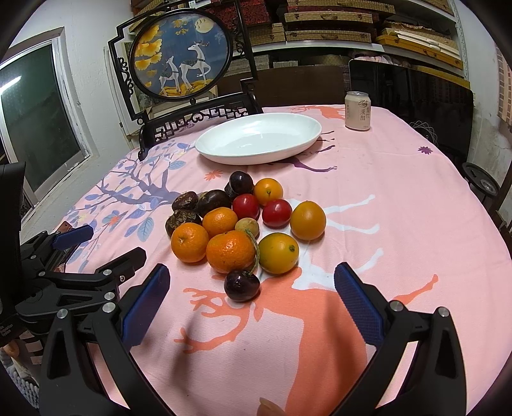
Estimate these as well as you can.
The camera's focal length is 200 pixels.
Question: Provide the 3D position vector of the dark cherry in the camera's frame, axes x right, y up, z forward, in cm.
Answer: (-0.9, -5.7, 14.1)

